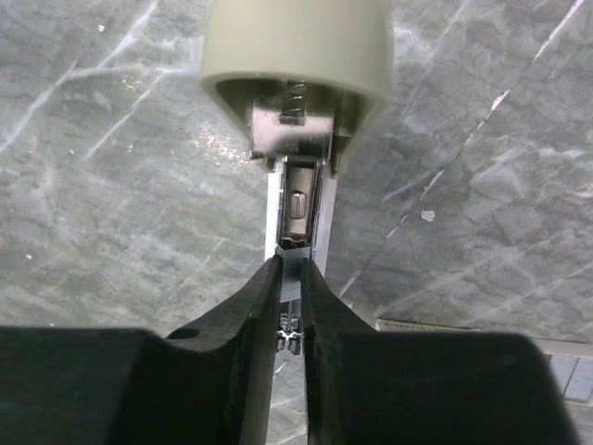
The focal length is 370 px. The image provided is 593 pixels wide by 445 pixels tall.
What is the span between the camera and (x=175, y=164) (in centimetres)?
17.1

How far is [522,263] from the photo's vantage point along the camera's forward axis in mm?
177

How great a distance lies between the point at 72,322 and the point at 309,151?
0.19 m

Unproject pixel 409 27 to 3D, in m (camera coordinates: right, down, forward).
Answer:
(0.042, -0.077, 0.144)

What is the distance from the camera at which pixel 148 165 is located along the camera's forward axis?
0.17m

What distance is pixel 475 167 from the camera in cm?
16.2

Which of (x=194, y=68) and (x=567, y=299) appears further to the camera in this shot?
(x=567, y=299)

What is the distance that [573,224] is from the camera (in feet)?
0.55

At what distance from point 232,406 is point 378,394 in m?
0.04

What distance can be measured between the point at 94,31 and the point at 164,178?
67 millimetres

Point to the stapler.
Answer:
[296, 56]

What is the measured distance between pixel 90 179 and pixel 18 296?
9.0cm

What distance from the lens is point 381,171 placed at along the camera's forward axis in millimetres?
165

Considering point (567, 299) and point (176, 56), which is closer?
point (176, 56)

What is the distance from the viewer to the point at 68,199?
0.594 feet

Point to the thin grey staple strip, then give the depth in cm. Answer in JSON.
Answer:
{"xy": [292, 281], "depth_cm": 15.1}

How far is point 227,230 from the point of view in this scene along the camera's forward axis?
0.18 meters

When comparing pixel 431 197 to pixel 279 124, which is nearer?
pixel 279 124

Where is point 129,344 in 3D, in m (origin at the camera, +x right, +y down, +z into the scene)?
(-0.016, 0.011, 0.033)
